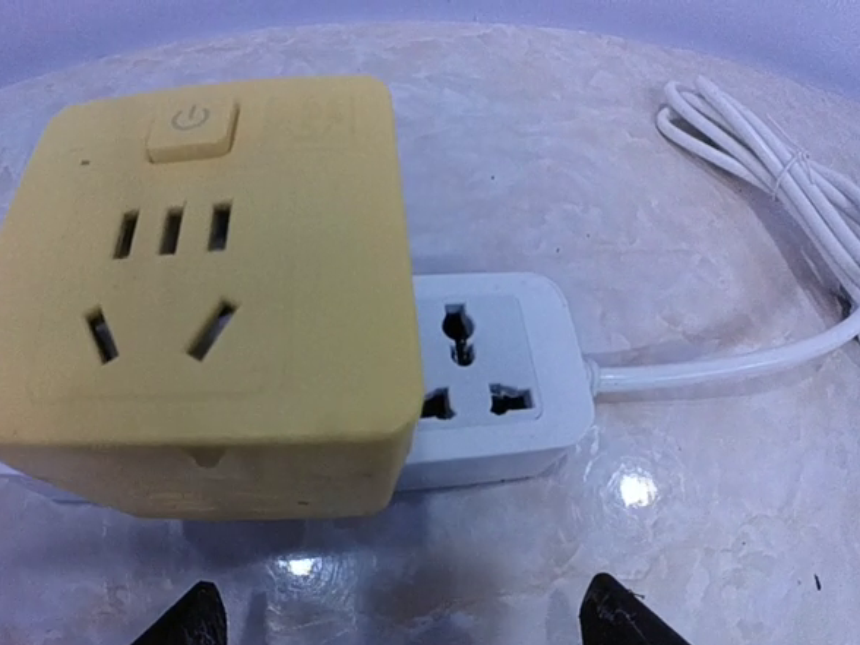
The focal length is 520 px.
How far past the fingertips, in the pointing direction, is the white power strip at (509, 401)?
Around 4.3 centimetres forward.
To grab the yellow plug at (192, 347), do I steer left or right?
Left, no doubt.
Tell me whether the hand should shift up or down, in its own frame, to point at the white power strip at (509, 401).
It's up in the gripper's frame.
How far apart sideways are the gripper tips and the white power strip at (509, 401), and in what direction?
Best guess: 2.6 centimetres to the right.
